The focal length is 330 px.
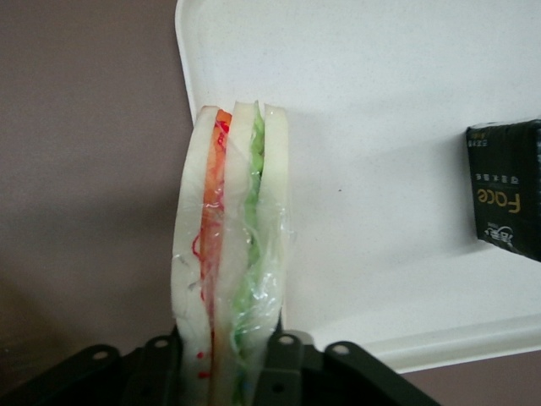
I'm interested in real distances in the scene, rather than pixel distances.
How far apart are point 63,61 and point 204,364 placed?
194 mm

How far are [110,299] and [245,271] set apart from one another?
5.96 inches

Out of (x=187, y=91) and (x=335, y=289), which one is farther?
(x=335, y=289)

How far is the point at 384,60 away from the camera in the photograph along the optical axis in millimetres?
200

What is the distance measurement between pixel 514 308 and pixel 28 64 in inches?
13.96

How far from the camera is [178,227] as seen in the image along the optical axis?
11.9 centimetres

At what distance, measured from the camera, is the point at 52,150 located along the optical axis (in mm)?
204

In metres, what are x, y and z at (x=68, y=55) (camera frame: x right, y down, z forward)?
(-0.122, -0.091, 0.195)

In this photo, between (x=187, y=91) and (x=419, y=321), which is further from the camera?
(x=419, y=321)

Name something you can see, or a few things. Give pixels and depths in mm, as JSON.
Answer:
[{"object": "sandwich", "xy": [231, 271], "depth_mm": 114}, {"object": "packet", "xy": [509, 190], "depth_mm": 174}, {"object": "tray", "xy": [398, 151], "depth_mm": 209}]

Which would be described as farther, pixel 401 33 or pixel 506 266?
pixel 506 266

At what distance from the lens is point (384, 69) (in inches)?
7.90

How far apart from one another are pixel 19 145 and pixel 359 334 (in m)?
0.254

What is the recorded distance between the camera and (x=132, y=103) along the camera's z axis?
201mm

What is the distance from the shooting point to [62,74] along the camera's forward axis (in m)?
0.197

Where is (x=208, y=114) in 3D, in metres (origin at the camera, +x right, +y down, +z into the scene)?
(-0.027, -0.039, 0.138)

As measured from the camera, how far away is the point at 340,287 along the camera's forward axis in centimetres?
22.2

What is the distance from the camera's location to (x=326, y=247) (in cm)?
21.7
